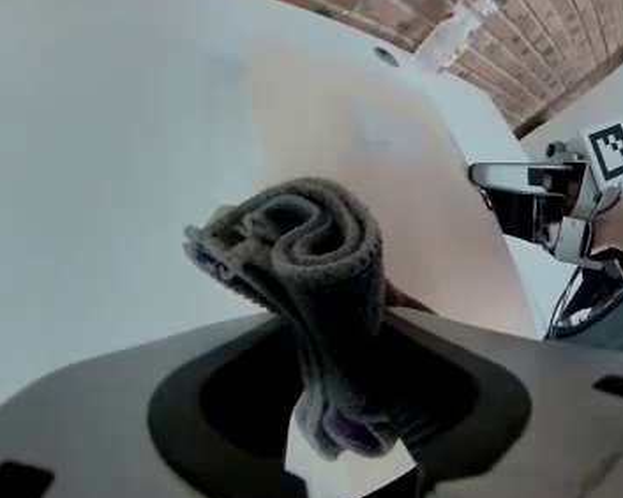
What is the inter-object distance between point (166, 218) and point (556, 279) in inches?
25.22

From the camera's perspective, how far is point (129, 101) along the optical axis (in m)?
0.186

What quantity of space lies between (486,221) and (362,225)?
0.786ft

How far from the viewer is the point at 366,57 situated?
36.6 centimetres

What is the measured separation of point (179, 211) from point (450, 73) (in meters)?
0.762

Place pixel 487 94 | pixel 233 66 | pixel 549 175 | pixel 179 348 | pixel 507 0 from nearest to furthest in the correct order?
1. pixel 179 348
2. pixel 549 175
3. pixel 233 66
4. pixel 507 0
5. pixel 487 94

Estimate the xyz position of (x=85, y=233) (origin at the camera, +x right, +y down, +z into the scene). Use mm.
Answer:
(-153, -2, 156)

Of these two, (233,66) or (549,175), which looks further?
(233,66)

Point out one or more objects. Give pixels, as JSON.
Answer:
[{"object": "cloth", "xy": [302, 251]}, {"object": "box", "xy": [383, 150]}]

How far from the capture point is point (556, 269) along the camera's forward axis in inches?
17.15

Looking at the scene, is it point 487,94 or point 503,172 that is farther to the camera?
point 487,94

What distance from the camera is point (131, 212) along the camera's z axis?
173 millimetres

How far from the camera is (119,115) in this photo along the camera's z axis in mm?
180

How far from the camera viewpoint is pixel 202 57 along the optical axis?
8.99 inches

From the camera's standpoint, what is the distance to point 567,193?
204 mm

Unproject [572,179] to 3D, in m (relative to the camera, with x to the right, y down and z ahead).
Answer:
(0.269, -0.056, 0.196)

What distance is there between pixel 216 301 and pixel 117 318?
0.065 meters

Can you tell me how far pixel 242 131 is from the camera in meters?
0.228
